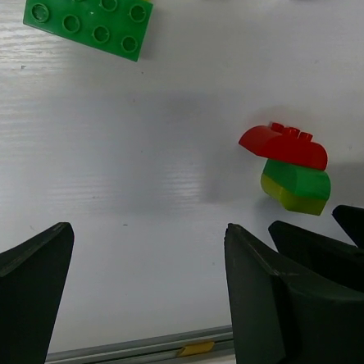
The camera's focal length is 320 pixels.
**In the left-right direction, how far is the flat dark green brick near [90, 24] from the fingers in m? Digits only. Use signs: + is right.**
-0.029

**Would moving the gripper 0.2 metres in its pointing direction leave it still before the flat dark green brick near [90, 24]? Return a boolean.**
False

